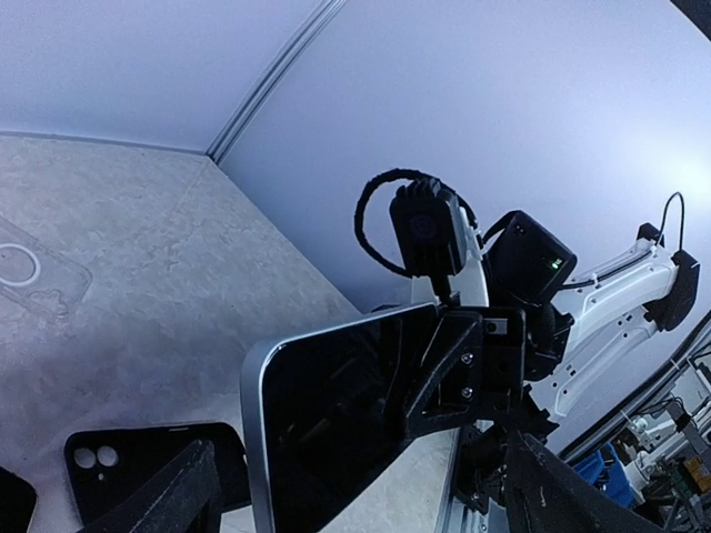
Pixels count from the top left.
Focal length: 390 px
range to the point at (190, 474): 3 in
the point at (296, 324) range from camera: 21 in
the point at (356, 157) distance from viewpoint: 29 in
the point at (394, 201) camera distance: 8 in
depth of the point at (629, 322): 16 in
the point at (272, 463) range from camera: 4 in
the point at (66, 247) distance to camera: 13 in
